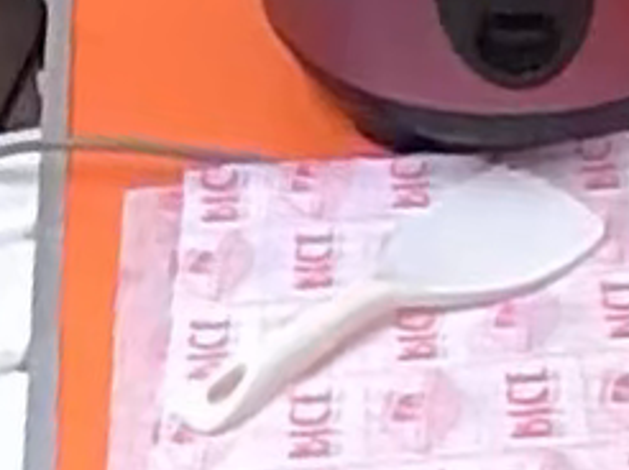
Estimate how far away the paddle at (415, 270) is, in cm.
72.9
